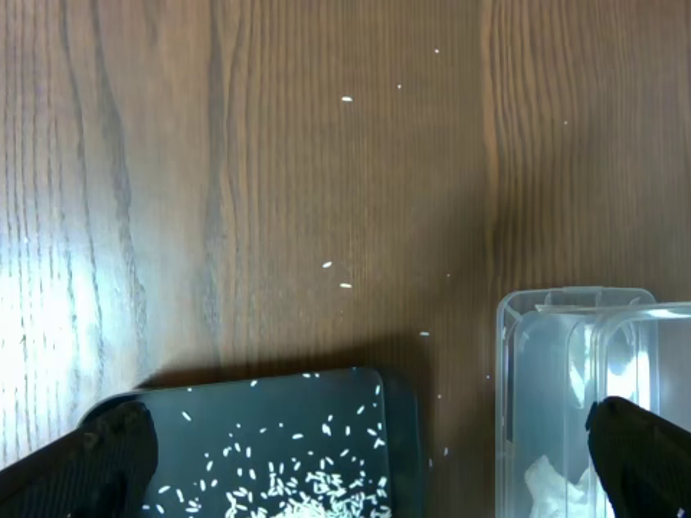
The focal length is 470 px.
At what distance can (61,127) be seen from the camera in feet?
0.93

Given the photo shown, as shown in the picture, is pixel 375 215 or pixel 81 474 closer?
pixel 81 474

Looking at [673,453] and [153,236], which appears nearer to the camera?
[673,453]

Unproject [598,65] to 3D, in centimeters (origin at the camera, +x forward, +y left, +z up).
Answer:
(36.4, -20.4, 15.6)

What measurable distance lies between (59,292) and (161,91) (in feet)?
0.45

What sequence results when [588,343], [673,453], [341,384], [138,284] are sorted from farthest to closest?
[341,384], [138,284], [588,343], [673,453]

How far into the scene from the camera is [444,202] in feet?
1.09

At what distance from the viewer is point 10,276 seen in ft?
0.91

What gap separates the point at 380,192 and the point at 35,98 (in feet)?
0.71

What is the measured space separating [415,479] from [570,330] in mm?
149

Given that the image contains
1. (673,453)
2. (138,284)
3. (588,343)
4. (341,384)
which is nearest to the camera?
(673,453)

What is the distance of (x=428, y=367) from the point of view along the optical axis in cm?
33.0

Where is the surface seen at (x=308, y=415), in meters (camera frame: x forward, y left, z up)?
(0.308, 0.024, -0.102)

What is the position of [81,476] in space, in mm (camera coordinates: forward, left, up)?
(74, 41, -34)

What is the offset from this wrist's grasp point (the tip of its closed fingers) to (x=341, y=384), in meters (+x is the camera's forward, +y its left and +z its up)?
(0.218, 0.006, -0.050)

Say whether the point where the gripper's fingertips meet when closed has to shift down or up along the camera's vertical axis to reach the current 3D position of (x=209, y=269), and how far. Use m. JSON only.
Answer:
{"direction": "up", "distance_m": 0.027}

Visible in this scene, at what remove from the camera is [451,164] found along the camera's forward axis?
0.34 meters

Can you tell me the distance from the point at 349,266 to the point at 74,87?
0.20m

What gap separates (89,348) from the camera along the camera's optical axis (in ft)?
0.93

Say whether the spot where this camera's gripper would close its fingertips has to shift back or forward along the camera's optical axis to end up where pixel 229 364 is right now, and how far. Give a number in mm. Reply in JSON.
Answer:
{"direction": "forward", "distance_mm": 206}

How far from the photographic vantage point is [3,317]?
275 millimetres

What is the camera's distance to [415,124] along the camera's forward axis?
1.081 ft

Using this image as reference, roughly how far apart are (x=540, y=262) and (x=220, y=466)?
26.6 centimetres

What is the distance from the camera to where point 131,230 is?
290 millimetres

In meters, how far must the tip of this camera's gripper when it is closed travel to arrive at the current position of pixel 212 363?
0.22

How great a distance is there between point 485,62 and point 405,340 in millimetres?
213

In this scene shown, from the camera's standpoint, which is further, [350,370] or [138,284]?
[350,370]
